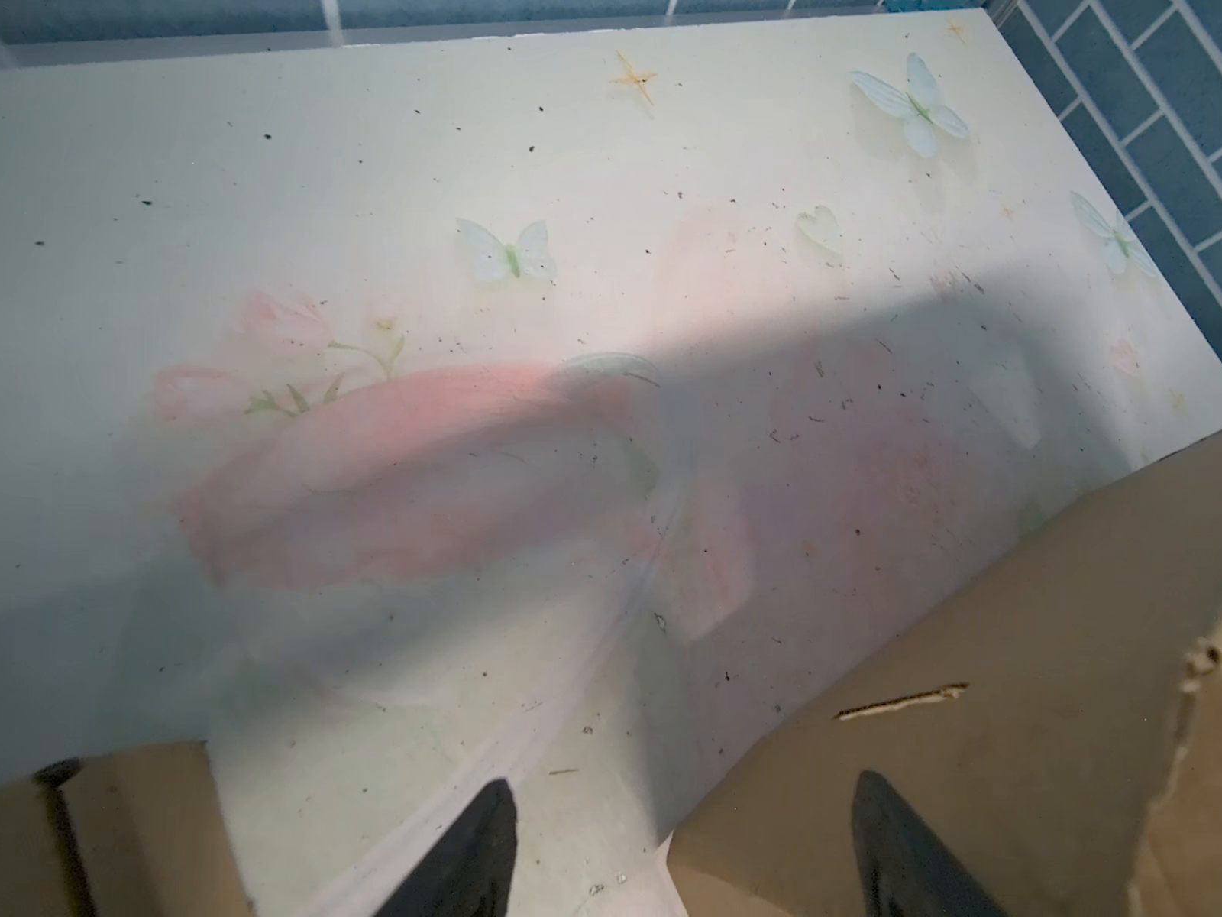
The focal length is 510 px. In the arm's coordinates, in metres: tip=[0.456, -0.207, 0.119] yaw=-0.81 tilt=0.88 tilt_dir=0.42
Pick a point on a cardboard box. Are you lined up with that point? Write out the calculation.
Cardboard box: pixel (101, 835)
Where the gripper would land if lowered straight down: (563, 752)
Offset right in the picture ≈ -0.102 m
Offset up in the picture ≈ -0.007 m
Picture right, in the arm's axes = (cos(yaw), sin(yaw)) = (cos(-0.81), sin(-0.81)) = (0.689, -0.724)
Picture up, in the arm's axes = (-sin(yaw), cos(yaw)) = (0.724, 0.689)
Move = offset right × picture right + offset up × picture up = -0.102 × (0.689, -0.724) + (-0.007) × (0.724, 0.689) = (-0.075, 0.069) m
Target = tip + move = (0.456, -0.207) + (-0.075, 0.069) = (0.381, -0.138) m
Distance to move = √((-0.075)² + 0.069²) = 0.102 m
Lined up (within 0.02 m)? 0.102 ≥ 0.02, so no
